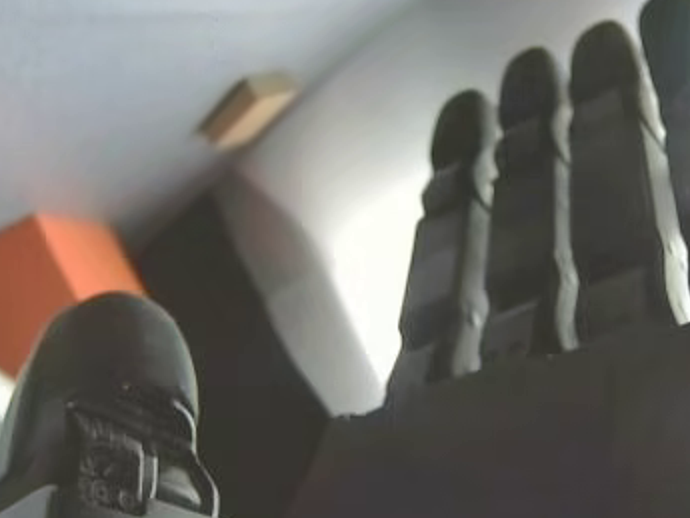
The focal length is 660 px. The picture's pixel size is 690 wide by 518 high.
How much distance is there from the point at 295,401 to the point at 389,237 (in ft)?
0.719

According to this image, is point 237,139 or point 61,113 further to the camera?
point 237,139

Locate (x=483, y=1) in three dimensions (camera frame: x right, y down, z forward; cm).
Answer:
(7.7, -14.6, 36.3)

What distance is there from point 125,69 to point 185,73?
35mm

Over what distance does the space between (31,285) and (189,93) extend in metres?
0.160

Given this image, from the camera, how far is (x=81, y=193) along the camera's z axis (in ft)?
1.422

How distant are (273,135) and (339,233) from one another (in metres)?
0.085

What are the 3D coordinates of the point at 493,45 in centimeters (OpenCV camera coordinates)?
(8.4, -12.4, 37.0)

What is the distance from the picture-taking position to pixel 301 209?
0.505 metres

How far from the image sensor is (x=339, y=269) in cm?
50.7

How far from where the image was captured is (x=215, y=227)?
0.662m

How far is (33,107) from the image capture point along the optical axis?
305 millimetres

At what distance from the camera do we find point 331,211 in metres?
0.490

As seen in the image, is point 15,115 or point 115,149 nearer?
point 15,115

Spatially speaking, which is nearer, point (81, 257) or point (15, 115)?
point (15, 115)

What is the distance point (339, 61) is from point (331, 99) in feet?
0.114

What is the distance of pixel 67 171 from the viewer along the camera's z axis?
388mm

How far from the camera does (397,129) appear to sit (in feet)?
1.416

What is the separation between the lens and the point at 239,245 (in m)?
0.626

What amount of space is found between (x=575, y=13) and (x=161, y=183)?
301mm

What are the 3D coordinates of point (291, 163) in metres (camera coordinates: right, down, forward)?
(-0.038, -0.070, 0.495)
